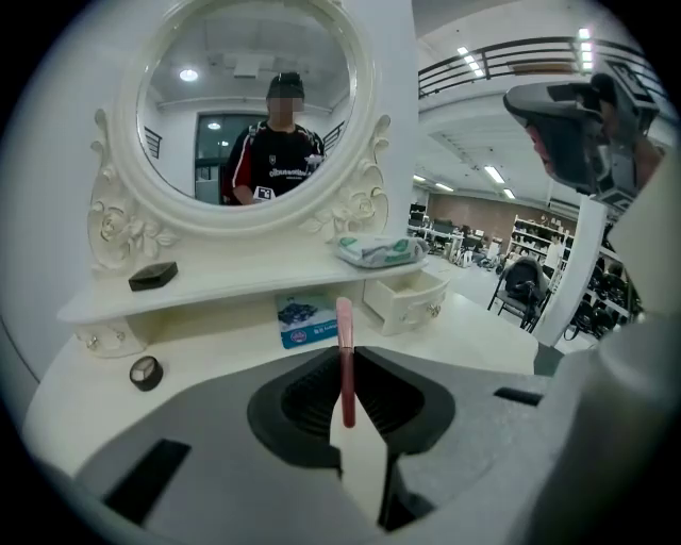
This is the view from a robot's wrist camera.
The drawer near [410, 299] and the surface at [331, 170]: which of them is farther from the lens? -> The surface at [331, 170]
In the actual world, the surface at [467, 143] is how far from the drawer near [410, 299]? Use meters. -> 3.782 m
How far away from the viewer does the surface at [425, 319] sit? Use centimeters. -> 26.7 cm
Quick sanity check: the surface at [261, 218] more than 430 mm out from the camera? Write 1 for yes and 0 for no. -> 0
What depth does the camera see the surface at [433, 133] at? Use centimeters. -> 212.3 cm
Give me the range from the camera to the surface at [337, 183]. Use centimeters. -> 29.3 cm
